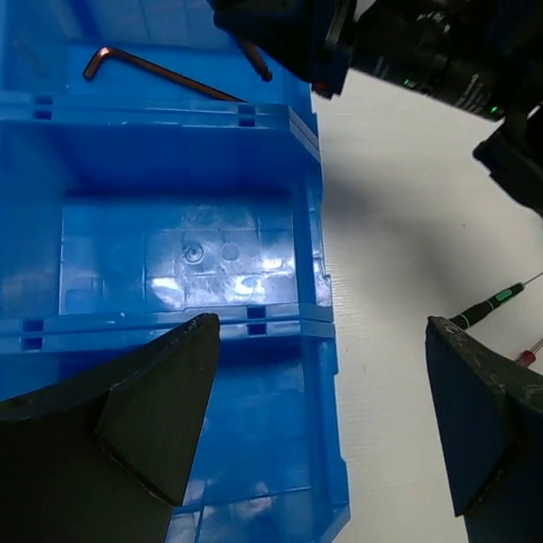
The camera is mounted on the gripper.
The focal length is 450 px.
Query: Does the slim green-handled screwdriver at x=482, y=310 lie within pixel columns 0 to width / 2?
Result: No.
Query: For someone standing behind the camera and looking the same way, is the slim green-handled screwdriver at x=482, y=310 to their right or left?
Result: Right.
